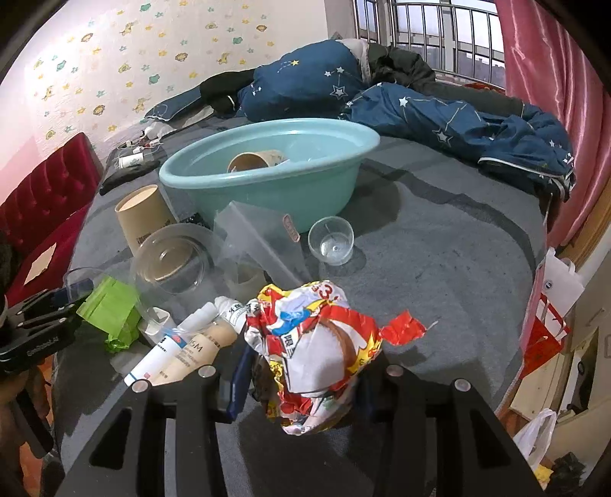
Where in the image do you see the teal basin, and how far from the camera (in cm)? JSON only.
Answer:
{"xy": [214, 179], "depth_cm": 16.4}

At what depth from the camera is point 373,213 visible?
10.72 inches

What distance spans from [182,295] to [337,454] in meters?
0.191

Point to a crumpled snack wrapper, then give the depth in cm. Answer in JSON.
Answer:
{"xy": [317, 351], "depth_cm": 8.0}

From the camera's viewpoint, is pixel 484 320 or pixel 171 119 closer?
pixel 484 320

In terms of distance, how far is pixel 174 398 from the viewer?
6.2cm

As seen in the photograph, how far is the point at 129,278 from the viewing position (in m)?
0.230

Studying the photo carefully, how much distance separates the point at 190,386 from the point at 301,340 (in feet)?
0.142

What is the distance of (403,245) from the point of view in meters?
0.220

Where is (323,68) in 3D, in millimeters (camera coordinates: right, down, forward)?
(64, -572, 505)

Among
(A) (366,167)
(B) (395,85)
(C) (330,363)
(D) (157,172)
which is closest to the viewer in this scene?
(C) (330,363)

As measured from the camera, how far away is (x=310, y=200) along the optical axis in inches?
8.39

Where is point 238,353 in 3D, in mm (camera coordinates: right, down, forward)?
(-25, 34, 84)

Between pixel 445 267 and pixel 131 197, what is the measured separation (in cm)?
32.5

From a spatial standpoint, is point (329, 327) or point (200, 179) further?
point (200, 179)

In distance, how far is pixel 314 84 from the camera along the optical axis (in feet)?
1.765

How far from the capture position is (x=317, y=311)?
0.290ft

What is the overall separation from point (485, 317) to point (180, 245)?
11.88 inches

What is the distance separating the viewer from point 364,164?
39.0 centimetres
